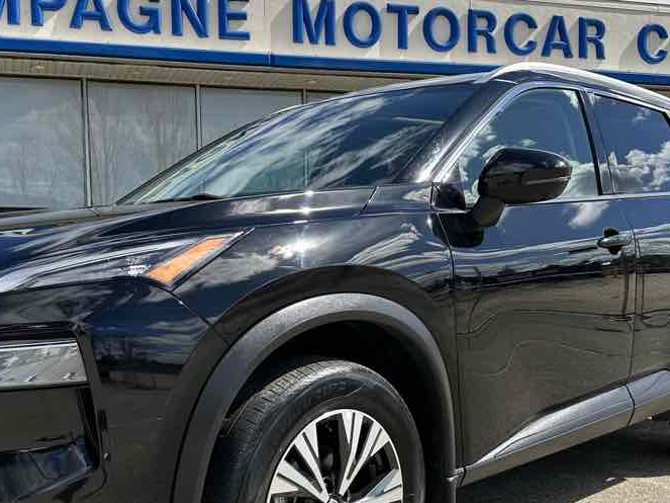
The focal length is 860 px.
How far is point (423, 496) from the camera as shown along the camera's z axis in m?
2.71

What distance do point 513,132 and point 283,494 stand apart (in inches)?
67.7

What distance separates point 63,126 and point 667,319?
10.7 meters

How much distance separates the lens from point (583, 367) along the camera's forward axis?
3.33 m

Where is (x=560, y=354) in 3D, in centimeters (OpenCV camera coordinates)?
(82, 38, 320)

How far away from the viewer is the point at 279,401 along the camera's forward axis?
7.42 ft

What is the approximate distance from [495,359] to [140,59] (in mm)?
10350

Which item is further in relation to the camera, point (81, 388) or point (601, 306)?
point (601, 306)

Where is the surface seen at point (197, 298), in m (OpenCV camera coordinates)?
(-0.35, 0.12, 2.15)

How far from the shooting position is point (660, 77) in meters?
15.8

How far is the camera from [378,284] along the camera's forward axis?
2.57m

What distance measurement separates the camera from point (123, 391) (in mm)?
2007

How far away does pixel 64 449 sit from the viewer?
1.97 meters

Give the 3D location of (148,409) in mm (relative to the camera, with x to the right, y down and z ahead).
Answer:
(-451, 380, 2035)

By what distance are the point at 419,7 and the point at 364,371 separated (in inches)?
488

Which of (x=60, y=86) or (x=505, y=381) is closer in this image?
(x=505, y=381)

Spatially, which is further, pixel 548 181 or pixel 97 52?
pixel 97 52

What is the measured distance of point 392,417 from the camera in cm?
255

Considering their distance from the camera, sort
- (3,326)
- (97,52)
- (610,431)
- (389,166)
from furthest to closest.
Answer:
1. (97,52)
2. (610,431)
3. (389,166)
4. (3,326)

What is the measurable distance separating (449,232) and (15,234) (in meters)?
1.34

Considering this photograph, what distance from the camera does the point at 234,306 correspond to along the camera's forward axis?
2205mm

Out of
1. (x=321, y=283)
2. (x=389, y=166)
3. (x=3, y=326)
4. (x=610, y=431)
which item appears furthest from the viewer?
(x=610, y=431)

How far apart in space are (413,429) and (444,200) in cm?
75
